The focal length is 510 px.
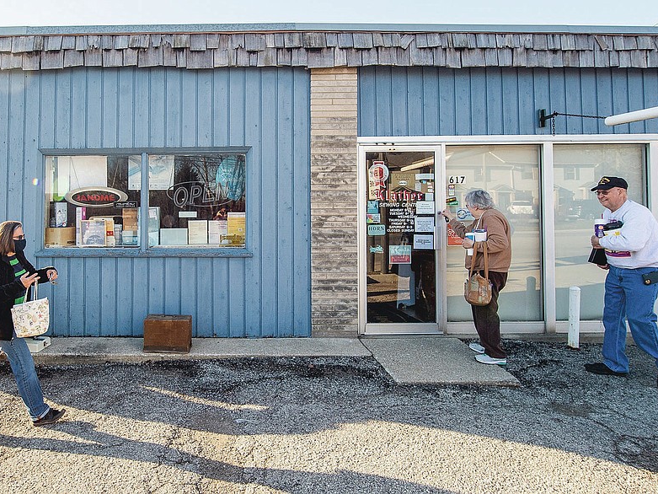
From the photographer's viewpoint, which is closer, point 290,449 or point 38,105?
point 290,449

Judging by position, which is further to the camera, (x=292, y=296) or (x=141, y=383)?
(x=292, y=296)

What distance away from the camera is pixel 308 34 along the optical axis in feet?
20.6

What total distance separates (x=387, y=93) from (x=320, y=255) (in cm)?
228

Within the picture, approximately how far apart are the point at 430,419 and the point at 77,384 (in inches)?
128

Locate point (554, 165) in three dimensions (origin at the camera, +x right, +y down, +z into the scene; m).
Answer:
(2.98, -1.07, 6.67)

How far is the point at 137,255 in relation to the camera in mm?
6342

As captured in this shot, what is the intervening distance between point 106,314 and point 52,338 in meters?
0.68

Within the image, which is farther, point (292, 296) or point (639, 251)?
point (292, 296)

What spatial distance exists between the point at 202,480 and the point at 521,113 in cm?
578

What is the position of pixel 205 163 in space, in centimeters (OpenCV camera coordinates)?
(-159, -108, 651)

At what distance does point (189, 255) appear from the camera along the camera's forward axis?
6337mm

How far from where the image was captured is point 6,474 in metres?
3.15

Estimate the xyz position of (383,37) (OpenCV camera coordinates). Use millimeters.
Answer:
(688, -2629, 6346)

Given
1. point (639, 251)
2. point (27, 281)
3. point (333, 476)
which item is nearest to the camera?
point (333, 476)

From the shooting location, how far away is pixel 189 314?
638 cm

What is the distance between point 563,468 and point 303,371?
8.57ft

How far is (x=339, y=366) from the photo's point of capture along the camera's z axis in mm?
5312

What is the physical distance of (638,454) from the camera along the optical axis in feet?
11.2

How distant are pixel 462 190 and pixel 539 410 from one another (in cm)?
319

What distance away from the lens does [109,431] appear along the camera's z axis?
3.75m

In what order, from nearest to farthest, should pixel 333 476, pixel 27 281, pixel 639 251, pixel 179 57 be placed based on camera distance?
pixel 333 476 < pixel 27 281 < pixel 639 251 < pixel 179 57

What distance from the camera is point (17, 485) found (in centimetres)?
303
